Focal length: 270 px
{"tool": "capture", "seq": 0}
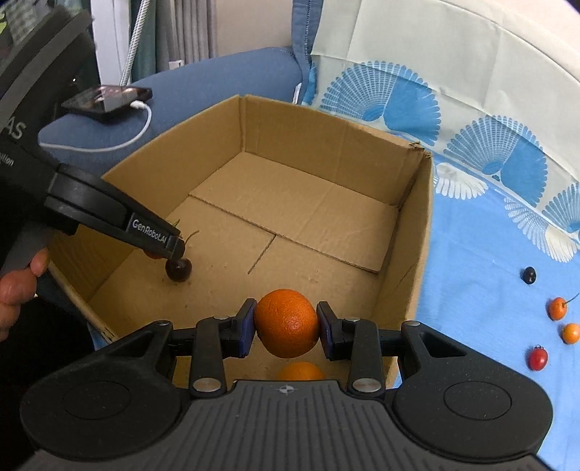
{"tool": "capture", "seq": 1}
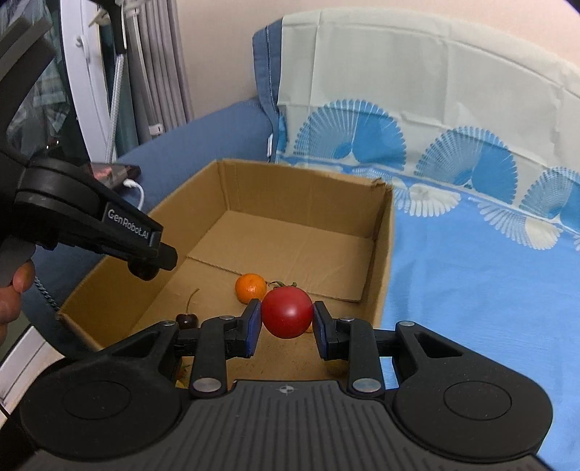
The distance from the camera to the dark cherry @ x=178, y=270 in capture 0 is 24.7 cm.
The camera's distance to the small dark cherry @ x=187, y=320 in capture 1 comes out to 28.5 cm.
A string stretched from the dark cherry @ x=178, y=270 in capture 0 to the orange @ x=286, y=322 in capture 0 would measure 16.8 cm.
